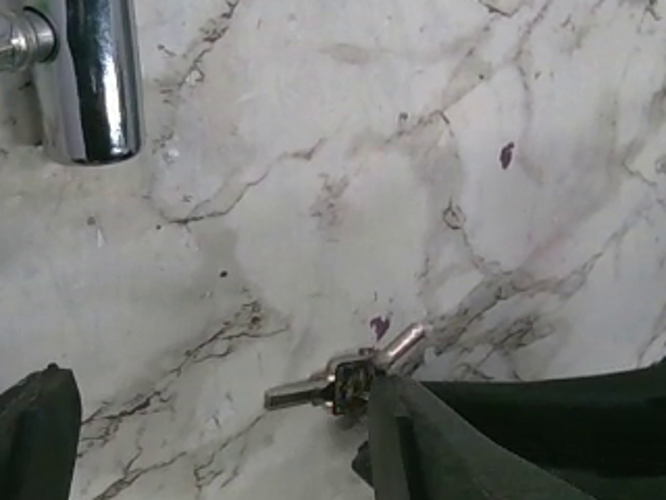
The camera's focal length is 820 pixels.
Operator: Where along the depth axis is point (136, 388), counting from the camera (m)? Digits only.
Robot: 0.208
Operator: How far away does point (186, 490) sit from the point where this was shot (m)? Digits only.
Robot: 0.230
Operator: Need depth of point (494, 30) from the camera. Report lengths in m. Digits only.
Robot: 0.276
